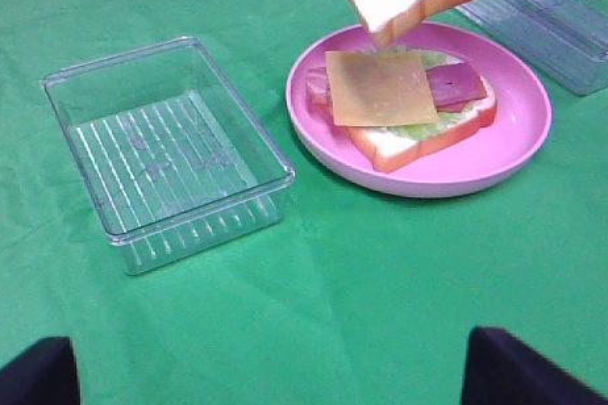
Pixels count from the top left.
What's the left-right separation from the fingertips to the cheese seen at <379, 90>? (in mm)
97 mm right

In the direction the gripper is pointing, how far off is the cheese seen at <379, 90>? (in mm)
424 mm

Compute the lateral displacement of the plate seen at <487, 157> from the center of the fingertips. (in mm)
180 mm right

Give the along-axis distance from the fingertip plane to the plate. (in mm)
392 mm

